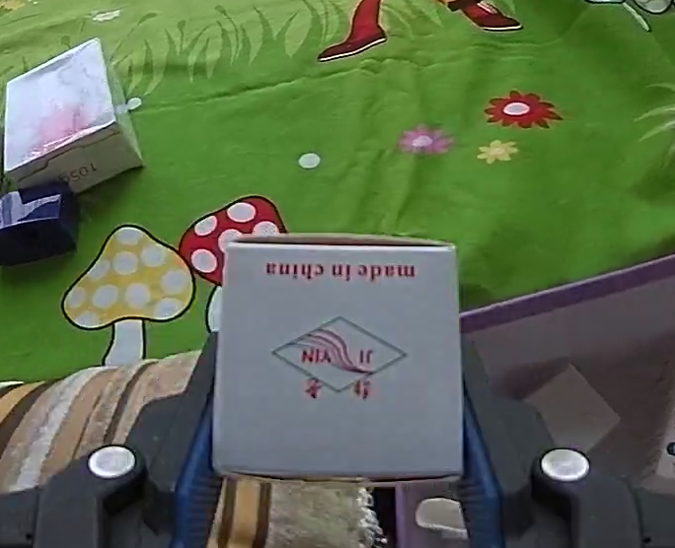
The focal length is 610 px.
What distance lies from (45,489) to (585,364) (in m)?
0.253

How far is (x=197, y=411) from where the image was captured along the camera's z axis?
9.5 cm

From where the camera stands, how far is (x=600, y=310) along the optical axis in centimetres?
23.0

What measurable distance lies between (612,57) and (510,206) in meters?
0.110

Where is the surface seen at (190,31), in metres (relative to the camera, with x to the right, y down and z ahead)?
(-0.097, -0.157, 0.368)

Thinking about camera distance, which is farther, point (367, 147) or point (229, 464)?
point (367, 147)

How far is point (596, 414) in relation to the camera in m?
0.254

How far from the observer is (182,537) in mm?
75

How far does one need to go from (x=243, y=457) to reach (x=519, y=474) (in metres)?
0.042

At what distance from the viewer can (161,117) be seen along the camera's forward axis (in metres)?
0.322

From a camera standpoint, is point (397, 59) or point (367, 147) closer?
point (367, 147)

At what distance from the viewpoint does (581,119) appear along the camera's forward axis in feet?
0.892

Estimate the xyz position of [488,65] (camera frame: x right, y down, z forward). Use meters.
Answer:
(0.081, -0.110, 0.303)

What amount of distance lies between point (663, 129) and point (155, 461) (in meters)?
0.260

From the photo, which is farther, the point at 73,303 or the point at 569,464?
the point at 73,303

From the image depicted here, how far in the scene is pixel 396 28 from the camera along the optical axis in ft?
1.086

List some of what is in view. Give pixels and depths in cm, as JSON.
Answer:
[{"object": "white box", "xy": [339, 358], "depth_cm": 9.8}]

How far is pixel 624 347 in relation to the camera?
0.265m
